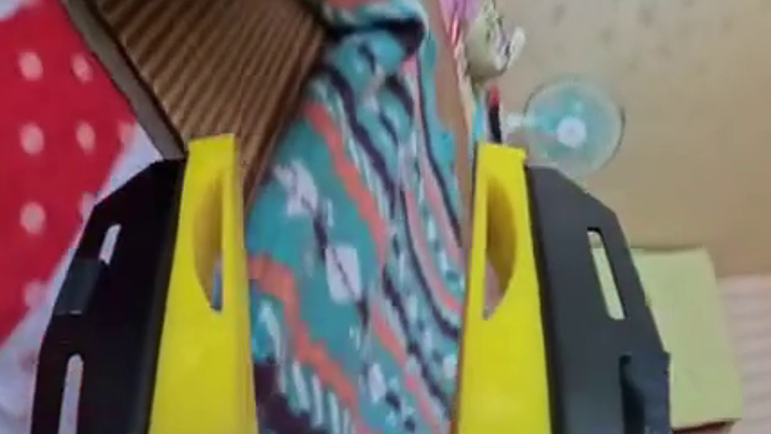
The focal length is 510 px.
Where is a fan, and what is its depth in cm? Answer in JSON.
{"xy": [570, 125], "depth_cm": 164.7}
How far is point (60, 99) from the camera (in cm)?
14.9
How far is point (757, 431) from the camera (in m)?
1.752
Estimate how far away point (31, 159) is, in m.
0.139
